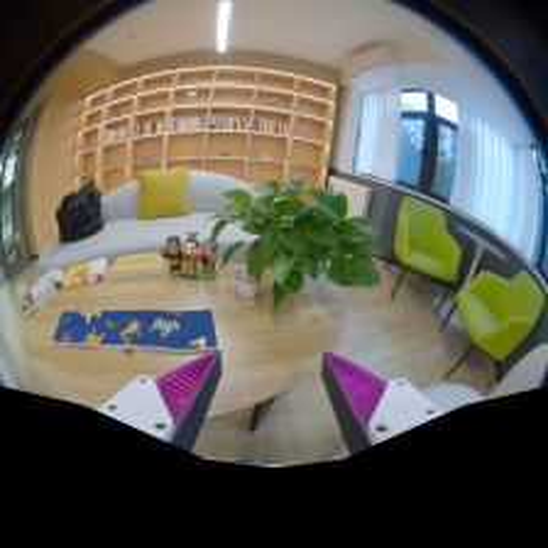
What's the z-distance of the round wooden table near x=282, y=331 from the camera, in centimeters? 52.5
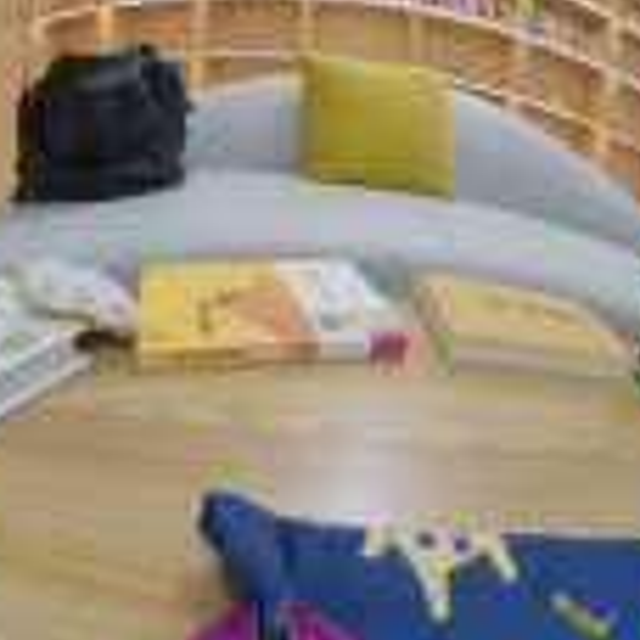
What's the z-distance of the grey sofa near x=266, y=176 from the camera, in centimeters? 120.4
